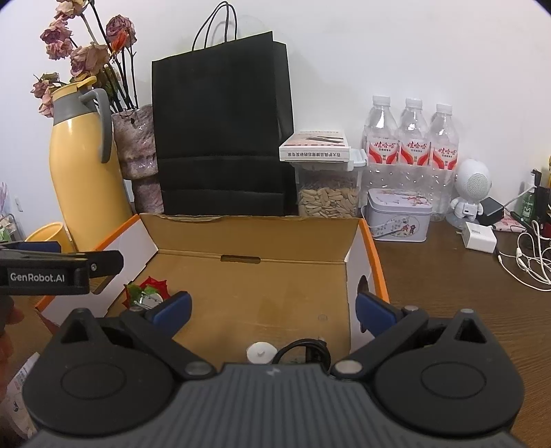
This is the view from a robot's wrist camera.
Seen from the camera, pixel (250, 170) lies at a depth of 16.3 inches.
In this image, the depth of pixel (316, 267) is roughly 13.2 inches.
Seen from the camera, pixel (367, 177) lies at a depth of 16.8 inches.
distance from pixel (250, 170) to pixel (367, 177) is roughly 8.0 inches
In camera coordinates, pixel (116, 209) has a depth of 15.5 inches.
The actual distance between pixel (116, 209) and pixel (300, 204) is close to 12.8 inches.
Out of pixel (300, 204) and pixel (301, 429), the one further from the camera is pixel (300, 204).
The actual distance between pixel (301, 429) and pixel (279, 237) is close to 11.8 inches.
